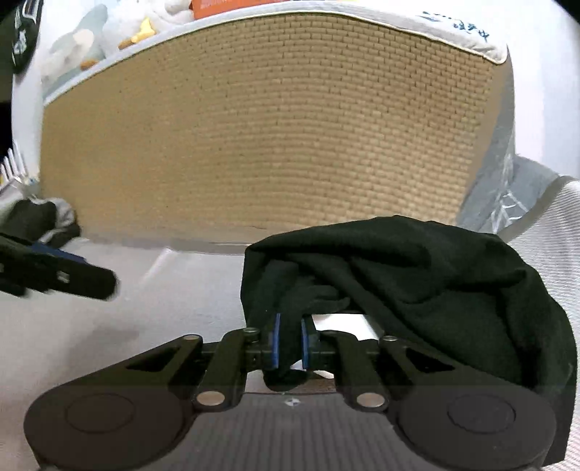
What's the distance to pixel [363, 160] from the camera position?
[a] 10.2cm [b] 39.1cm [c] 5.2cm [d] 20.0cm
=> [b] 39.1cm
What depth would a depth sensor at the camera report for pixel [228, 347]?
[a] 3.9cm [b] 16.9cm [c] 8.1cm
=> [c] 8.1cm
Report the point-to-point distance between pixel [310, 43] and pixel [302, 170].
[a] 21.9cm [b] 14.8cm
=> [a] 21.9cm
Is pixel [302, 170] less than 30cm away from where the picture was taken?
[a] Yes [b] No
=> [b] No
